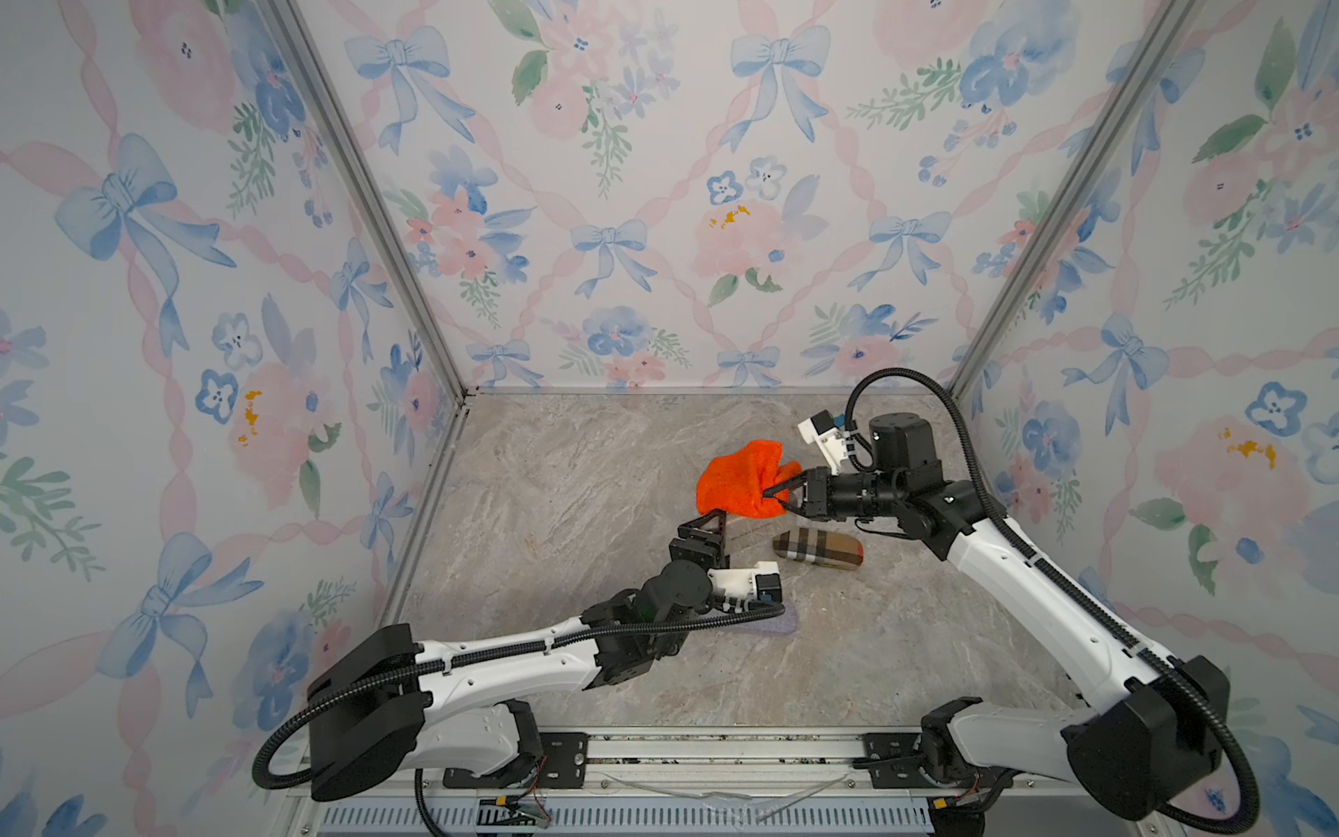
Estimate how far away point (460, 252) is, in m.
0.997
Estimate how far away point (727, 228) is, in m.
0.970
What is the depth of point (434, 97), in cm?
79.9
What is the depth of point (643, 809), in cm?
72.4
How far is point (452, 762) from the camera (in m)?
0.570
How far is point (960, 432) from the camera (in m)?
0.558
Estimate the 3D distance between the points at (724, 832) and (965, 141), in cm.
110.9
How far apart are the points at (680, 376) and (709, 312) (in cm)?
18.9
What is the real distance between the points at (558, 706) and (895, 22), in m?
1.120
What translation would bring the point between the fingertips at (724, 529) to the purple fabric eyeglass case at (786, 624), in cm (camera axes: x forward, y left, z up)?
9.4, -11.0, -17.2
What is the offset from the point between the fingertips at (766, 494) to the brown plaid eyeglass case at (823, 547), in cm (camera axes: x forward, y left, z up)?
19.8, -13.7, -11.6
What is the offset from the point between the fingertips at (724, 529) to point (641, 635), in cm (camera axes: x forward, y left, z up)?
-16.9, 10.9, -9.4
